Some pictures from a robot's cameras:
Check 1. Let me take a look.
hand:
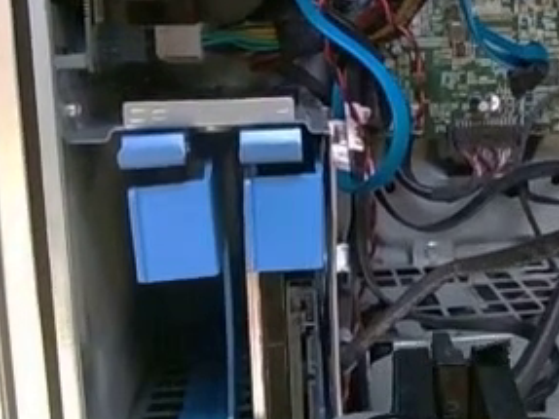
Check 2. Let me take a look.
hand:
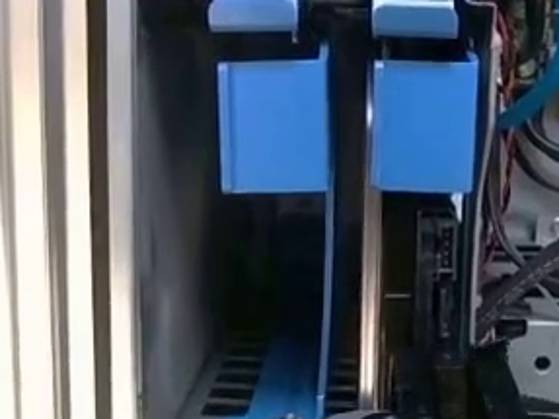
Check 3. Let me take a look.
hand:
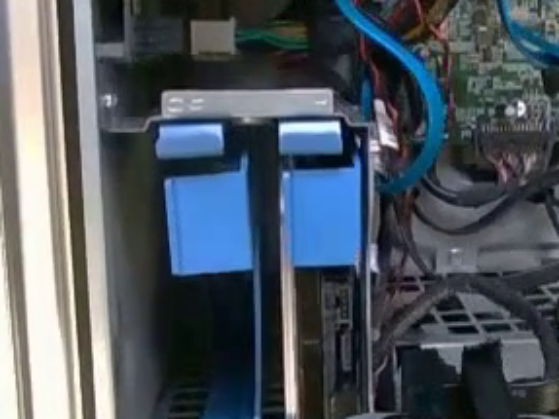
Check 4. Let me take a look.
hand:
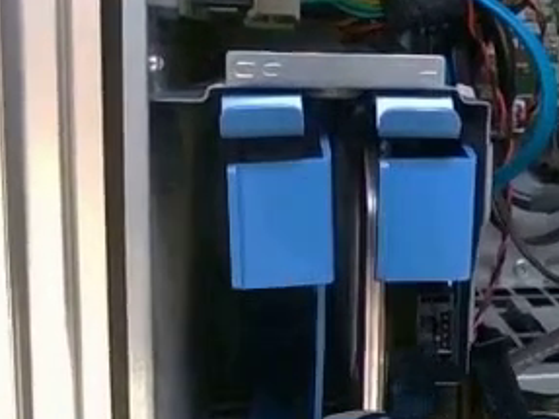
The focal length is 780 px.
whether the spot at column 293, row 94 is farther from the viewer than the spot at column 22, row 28 No
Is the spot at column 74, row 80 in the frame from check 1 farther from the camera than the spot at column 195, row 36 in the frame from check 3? No
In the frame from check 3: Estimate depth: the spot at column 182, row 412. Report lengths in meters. Around 0.286 m
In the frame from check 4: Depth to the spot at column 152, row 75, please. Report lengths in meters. Around 0.150 m
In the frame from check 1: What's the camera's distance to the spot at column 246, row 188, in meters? Around 0.209 m
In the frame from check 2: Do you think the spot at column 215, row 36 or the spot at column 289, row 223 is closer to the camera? The spot at column 215, row 36
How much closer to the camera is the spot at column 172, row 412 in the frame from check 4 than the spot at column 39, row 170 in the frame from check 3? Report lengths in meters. 0.161 m
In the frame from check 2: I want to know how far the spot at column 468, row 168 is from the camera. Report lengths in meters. Around 0.151 m
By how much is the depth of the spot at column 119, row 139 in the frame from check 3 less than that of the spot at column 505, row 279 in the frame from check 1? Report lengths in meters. 0.117 m
